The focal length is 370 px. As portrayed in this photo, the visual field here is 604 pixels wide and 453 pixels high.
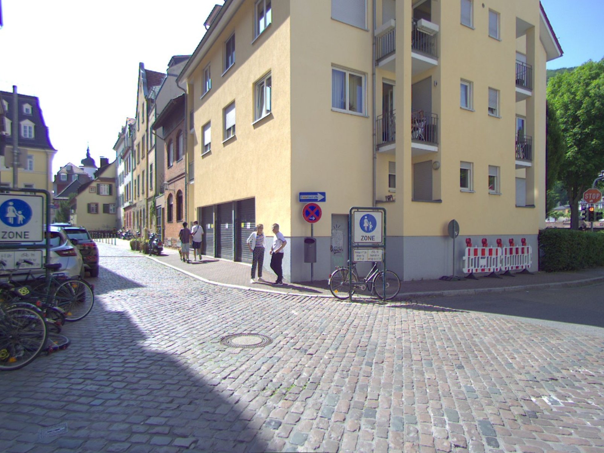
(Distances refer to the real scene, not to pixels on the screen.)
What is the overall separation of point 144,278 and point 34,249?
4.67 m

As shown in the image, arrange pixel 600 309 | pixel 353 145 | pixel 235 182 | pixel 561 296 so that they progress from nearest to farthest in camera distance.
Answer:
pixel 600 309 < pixel 561 296 < pixel 353 145 < pixel 235 182

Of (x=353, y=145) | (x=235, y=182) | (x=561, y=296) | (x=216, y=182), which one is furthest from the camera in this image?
(x=216, y=182)

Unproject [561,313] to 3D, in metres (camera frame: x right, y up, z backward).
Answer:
(5.05, -1.62, -7.28)

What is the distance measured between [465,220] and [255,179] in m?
7.51

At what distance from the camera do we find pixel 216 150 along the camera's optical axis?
16373 millimetres

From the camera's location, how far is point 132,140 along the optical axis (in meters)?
43.1

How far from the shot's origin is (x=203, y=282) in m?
10.6

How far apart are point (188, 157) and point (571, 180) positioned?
129 feet

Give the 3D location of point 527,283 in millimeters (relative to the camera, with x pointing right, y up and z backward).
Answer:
(6962, -1690, -11544)

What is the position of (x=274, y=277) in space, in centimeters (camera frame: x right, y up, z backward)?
(-79, -139, -1060)

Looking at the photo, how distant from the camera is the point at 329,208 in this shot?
1162 centimetres

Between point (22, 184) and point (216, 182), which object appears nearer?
point (216, 182)

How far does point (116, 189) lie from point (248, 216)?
51621 mm

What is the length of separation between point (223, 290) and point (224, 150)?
787 cm

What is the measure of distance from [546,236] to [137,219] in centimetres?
3530

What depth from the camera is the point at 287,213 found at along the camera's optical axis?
1093 cm

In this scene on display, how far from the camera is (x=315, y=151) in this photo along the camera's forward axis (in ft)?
37.3

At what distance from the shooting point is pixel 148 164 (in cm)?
3313

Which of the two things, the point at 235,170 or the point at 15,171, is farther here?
the point at 15,171

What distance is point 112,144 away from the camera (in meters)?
58.3

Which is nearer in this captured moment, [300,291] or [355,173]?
[300,291]

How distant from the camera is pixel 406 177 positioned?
11.6 meters
